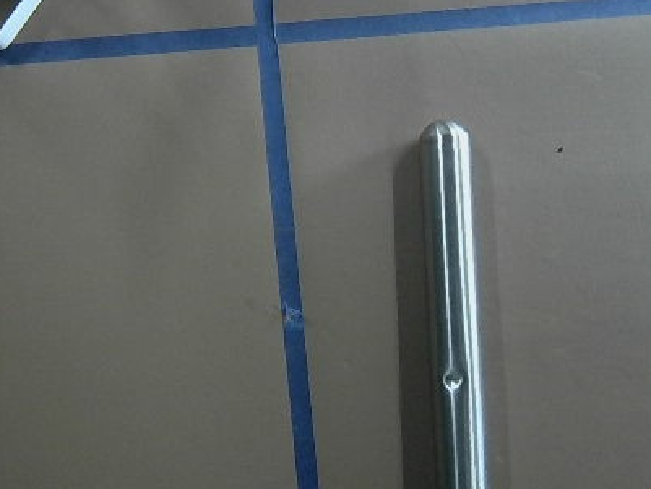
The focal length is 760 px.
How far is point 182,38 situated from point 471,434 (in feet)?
0.742

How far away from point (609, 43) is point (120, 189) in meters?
0.245

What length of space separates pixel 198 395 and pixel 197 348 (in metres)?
0.022

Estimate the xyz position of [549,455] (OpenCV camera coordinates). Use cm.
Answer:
(10.8, 10.2, 36.8)

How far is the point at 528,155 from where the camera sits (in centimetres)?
36.2

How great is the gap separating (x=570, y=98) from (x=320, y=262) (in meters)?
0.145

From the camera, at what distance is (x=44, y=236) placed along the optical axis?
0.352 m

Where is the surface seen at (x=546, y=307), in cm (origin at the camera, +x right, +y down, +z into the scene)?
(10.6, 3.0, 36.5)

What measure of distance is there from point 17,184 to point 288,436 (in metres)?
0.172

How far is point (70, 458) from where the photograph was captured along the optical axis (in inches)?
14.03

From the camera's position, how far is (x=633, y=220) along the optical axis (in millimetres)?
366

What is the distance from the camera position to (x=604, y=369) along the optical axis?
1.207ft

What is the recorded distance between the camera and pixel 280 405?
36.1 cm

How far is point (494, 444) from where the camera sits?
1.203 feet

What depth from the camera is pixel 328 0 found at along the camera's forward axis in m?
0.354

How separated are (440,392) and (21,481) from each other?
0.197 m

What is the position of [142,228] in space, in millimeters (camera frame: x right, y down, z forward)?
(-86, -8, 354)

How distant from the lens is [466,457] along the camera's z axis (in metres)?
0.345
